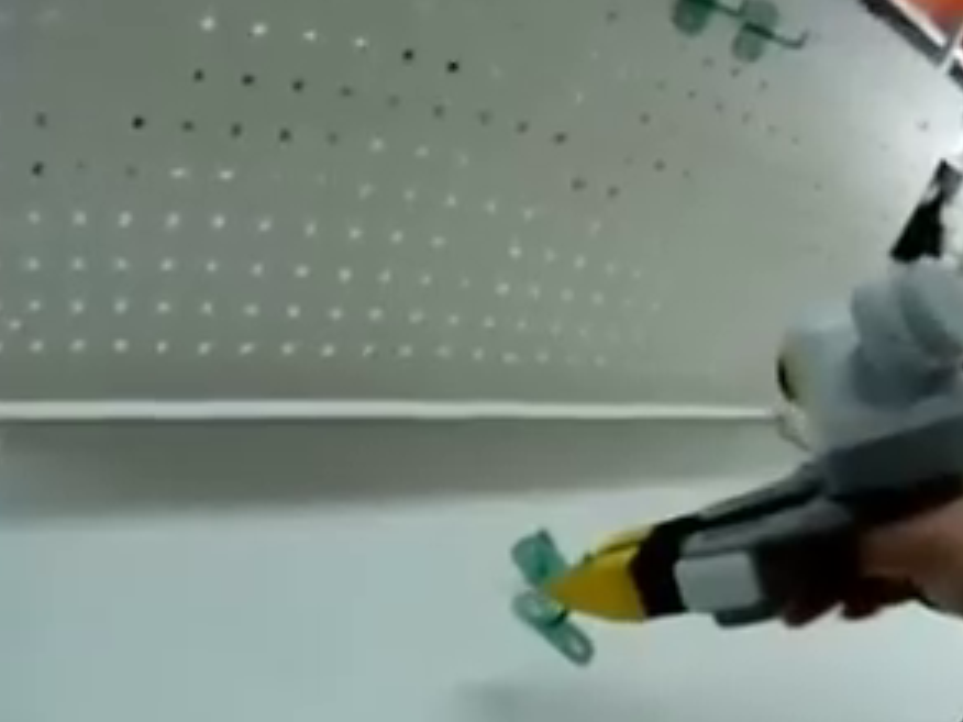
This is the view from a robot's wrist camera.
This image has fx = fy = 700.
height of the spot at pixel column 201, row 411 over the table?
~0.0 cm

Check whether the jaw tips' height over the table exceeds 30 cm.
no

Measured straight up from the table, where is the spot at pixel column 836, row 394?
~20.2 cm

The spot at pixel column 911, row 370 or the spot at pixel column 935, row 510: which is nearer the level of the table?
the spot at pixel column 935, row 510

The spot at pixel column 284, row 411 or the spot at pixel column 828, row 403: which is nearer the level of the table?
the spot at pixel column 284, row 411

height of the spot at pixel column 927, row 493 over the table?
~18.8 cm

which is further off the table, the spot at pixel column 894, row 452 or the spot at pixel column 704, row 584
the spot at pixel column 894, row 452

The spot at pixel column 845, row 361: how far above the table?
~21.2 cm

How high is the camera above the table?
~27.9 cm

